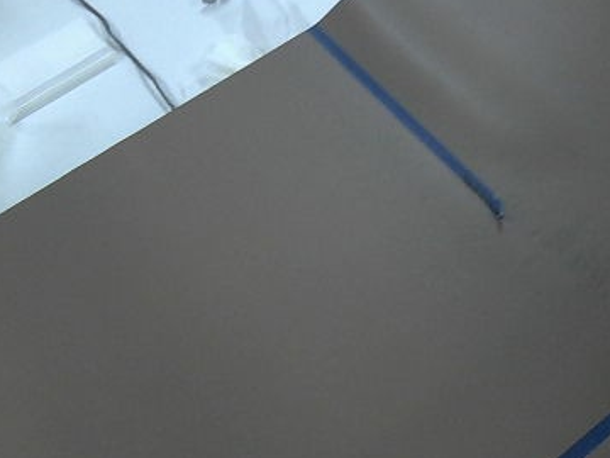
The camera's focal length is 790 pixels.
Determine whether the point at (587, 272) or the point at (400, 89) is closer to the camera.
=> the point at (587, 272)
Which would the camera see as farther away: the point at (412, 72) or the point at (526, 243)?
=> the point at (412, 72)
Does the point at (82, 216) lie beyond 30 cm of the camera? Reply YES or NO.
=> YES
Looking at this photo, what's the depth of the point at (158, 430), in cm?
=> 51.1 cm
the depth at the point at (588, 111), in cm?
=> 60.6 cm
